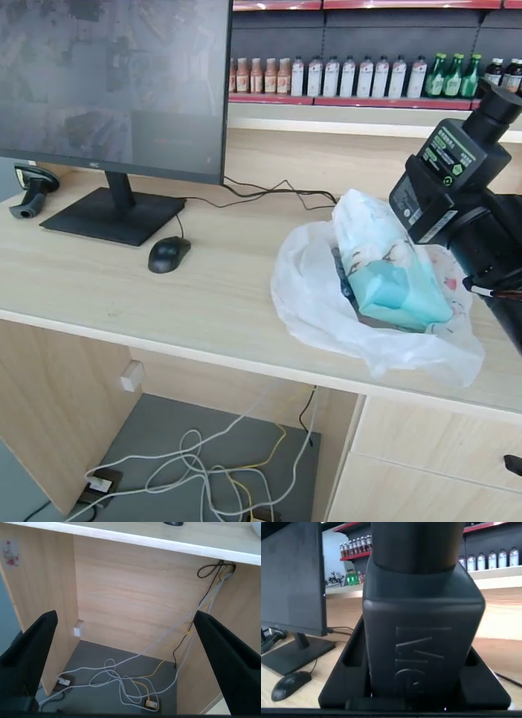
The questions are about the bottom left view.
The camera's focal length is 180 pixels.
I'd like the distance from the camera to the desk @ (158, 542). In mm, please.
roughly 329 millimetres
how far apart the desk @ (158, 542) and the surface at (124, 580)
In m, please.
roughly 0.702 metres
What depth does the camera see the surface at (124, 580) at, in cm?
roughly 102.0 centimetres
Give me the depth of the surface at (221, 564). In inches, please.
roughly 35.6 inches
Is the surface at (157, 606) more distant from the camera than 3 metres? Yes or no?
no
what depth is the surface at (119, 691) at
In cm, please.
roughly 118.3 centimetres
